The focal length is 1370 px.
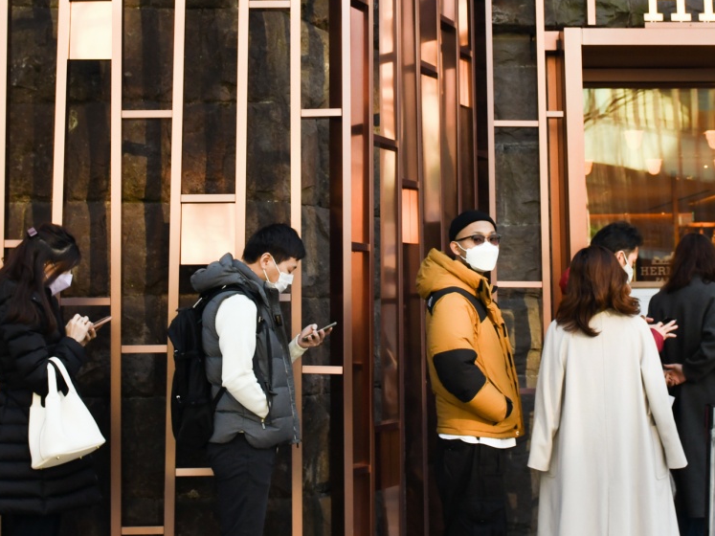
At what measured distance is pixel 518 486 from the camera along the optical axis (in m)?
7.90

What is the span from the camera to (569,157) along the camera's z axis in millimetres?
7688

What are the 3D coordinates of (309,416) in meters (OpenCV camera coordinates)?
(-0.21, 0.63, 5.98)

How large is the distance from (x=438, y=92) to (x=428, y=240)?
78 centimetres

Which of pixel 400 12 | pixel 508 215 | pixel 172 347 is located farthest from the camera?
pixel 508 215

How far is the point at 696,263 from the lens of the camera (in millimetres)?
6998

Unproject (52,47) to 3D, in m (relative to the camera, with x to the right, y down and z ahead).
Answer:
(-1.36, -0.98, 6.02)

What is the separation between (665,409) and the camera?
18.3 feet

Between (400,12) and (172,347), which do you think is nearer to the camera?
(172,347)

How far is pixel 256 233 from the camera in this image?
17.7ft

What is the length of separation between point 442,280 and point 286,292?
698 mm

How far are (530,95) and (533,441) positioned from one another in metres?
2.71

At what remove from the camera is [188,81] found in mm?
5978

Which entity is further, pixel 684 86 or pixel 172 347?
pixel 684 86

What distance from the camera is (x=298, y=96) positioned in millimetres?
5942

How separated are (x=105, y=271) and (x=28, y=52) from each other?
104 cm

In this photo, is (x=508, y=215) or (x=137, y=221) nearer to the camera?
(x=137, y=221)

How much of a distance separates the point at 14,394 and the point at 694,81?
456 centimetres

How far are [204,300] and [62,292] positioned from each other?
69 centimetres

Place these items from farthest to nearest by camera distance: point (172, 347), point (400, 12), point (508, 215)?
point (508, 215) > point (400, 12) > point (172, 347)

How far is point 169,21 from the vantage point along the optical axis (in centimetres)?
599

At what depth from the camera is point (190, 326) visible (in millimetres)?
5321

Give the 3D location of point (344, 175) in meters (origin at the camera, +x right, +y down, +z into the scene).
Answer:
(-0.06, -0.41, 6.00)
